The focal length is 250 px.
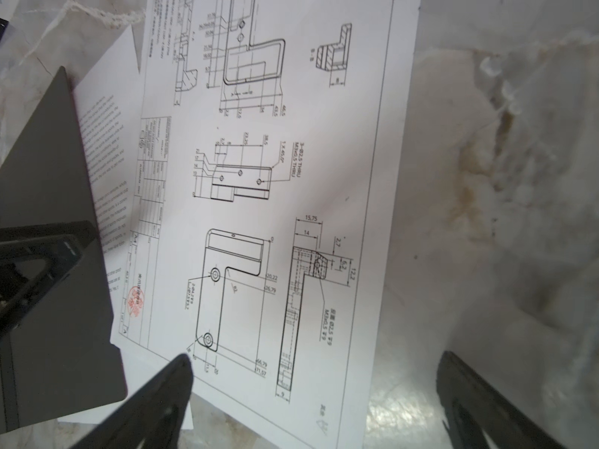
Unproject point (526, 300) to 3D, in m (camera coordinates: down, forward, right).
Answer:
(0.026, 0.085, 0.082)

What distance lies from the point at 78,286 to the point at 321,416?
253 mm

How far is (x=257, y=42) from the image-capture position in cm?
14.8

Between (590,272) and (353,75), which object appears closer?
(590,272)

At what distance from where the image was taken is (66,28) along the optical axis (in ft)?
0.910

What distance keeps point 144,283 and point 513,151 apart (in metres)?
0.236

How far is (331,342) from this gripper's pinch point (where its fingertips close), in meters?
0.030

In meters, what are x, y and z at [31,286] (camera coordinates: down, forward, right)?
(0.030, 0.141, -0.139)

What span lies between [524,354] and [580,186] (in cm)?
5.8

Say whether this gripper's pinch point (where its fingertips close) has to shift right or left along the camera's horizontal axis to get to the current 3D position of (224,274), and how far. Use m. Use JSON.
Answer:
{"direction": "left", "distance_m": 0.051}

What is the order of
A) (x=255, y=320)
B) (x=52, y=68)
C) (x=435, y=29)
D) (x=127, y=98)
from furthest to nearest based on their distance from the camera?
(x=52, y=68)
(x=127, y=98)
(x=255, y=320)
(x=435, y=29)

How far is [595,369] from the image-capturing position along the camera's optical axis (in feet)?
0.249

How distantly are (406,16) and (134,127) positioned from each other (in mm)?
207

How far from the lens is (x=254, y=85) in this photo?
0.149m

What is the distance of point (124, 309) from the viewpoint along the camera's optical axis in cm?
21.3

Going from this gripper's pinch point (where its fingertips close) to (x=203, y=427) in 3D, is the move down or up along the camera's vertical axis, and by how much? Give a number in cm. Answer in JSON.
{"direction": "down", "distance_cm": 7.2}

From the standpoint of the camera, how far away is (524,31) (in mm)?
86

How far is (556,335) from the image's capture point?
81 mm

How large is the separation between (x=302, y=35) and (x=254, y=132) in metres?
0.054

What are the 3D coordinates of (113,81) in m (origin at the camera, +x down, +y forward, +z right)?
(-0.116, 0.228, -0.159)

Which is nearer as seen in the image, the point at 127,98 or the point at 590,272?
the point at 590,272

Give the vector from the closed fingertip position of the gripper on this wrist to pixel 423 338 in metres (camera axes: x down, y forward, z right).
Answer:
(-0.005, 0.007, 0.046)

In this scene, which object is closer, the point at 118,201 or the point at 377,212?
the point at 377,212

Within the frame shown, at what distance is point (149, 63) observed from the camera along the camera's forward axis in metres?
0.202

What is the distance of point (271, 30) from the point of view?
143 millimetres

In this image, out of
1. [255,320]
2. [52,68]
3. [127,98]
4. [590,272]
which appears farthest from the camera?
[52,68]

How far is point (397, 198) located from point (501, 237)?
40 mm
